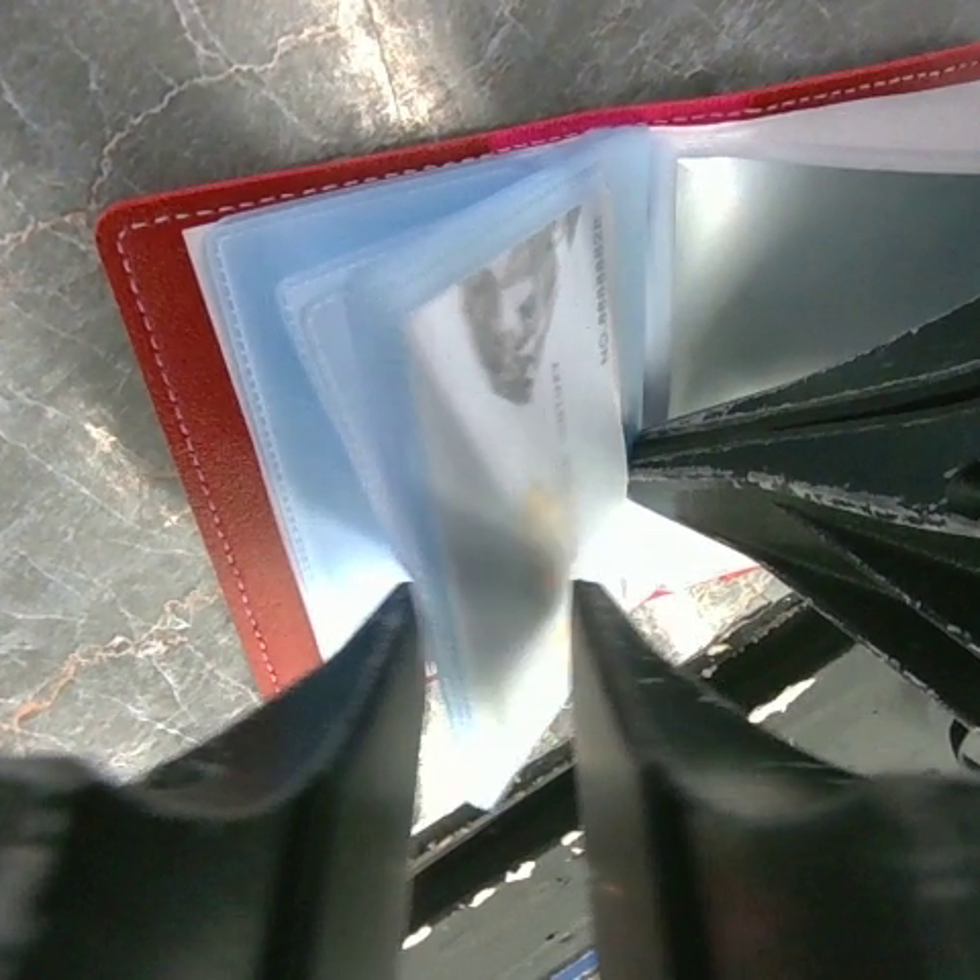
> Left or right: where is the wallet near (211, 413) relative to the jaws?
Looks like left.
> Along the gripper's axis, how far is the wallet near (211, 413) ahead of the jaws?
That'd be 2.0 cm.
